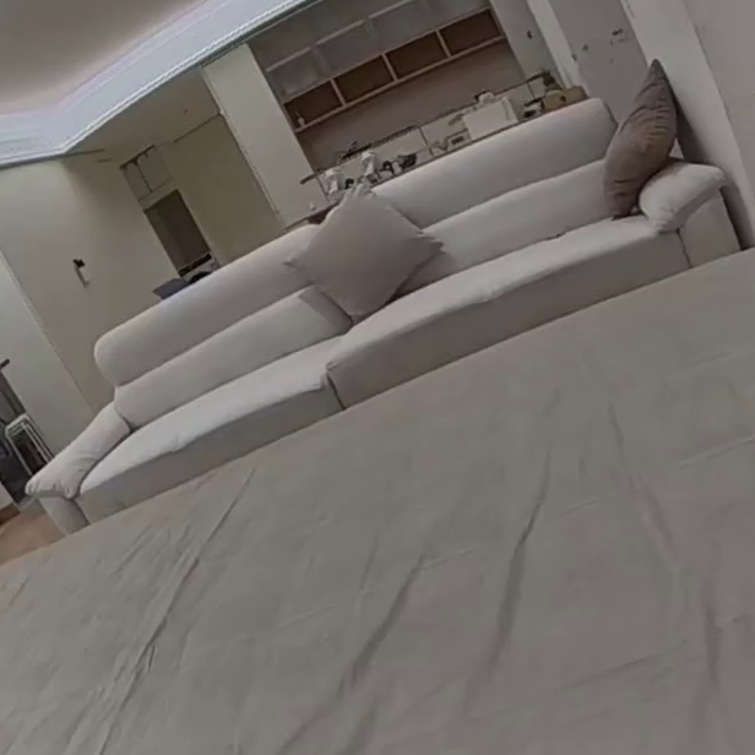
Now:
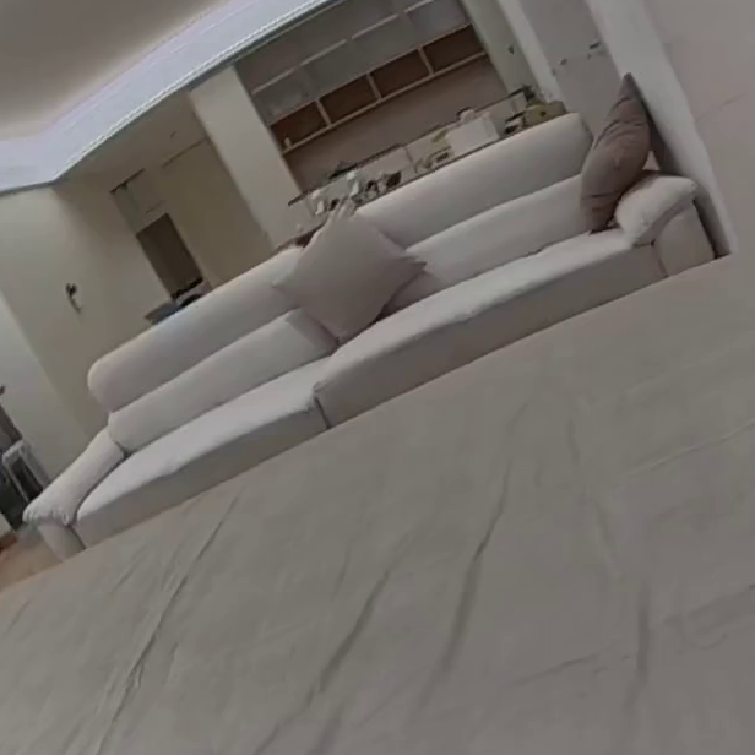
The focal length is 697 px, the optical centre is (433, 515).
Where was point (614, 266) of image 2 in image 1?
[638, 253]
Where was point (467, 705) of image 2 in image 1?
[518, 705]
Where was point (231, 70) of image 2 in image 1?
[245, 47]
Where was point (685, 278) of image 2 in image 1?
[714, 269]
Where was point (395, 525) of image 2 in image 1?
[426, 509]
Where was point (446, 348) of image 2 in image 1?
[464, 331]
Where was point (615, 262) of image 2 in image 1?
[639, 249]
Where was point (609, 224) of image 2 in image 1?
[633, 211]
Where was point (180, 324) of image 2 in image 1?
[189, 299]
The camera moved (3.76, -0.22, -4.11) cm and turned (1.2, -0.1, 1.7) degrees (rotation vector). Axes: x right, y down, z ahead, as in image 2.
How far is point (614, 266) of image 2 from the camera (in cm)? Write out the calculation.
Match in image 1: (638, 253)
Lens distortion: too large to triangulate
Depth ≈ 188.2 cm
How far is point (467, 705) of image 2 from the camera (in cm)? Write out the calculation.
Match in image 1: (518, 705)
Lens distortion: small
Corrected for the turn = (518, 705) rotated by (-1.2, 0.1, -1.7) degrees = (526, 718)
Disparity in x = 526 - 467 = 59 px
Pixels from centre = 526 - 433 = 93 px
Depth = (focal length * move right - pixels from centre * move ahead) / disparity = (697 * 3.76 - 93 * (-4.11)) / 59 = (2620.72 - (-382.23)) / 59 = 3002.95 / 59 = 50.9 cm
